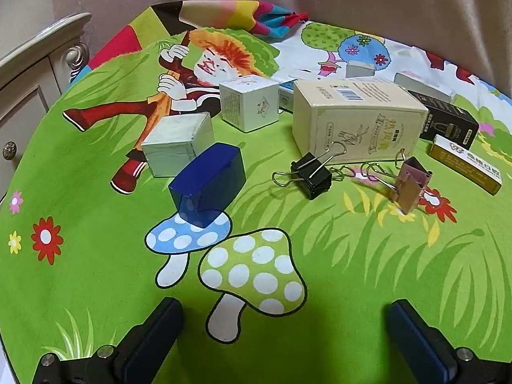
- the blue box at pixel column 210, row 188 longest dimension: 2.1 inches
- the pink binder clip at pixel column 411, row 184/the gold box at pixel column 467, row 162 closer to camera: the pink binder clip
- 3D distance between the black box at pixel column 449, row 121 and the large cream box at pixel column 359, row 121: 5.1 inches
